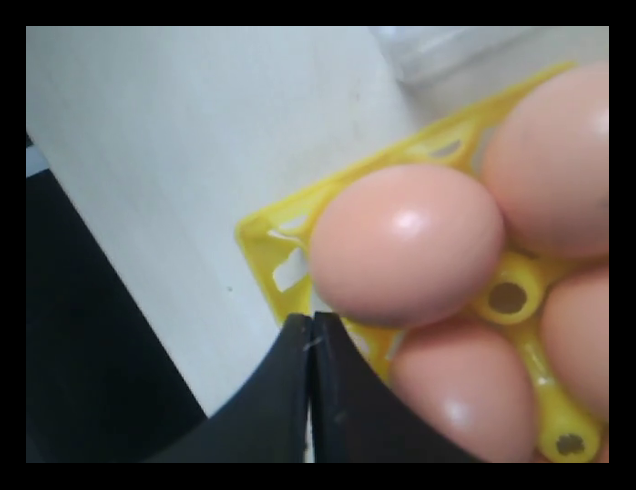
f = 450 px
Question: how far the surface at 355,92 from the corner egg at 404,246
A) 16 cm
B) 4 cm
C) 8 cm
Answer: C

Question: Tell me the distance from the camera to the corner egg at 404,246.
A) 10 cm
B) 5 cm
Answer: A

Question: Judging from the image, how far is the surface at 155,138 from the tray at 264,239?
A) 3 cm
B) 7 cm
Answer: B

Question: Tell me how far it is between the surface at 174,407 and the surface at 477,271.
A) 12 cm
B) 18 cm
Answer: B

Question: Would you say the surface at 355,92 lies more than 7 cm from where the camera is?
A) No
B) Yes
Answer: B

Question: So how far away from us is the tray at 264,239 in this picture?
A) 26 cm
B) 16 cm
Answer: B

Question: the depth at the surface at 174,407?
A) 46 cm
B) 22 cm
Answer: B

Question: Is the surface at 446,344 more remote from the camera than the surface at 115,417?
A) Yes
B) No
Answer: B

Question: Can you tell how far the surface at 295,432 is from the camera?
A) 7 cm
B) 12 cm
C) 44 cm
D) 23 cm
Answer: A

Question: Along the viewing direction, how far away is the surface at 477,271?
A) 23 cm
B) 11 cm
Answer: B

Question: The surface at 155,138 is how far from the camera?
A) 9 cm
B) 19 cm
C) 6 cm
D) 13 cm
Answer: B

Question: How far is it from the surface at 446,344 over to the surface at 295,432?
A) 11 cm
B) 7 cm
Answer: B

